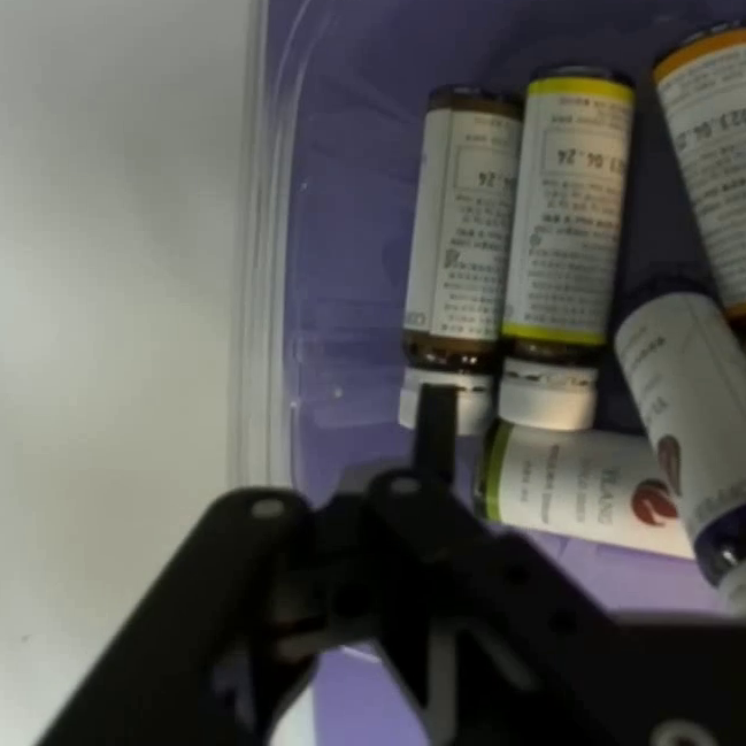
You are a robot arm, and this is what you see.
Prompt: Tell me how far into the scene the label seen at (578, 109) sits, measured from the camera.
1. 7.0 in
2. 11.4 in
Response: 1

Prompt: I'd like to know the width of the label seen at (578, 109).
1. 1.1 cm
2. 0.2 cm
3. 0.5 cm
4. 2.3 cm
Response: 4

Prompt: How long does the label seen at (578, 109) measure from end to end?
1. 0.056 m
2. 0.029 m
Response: 1

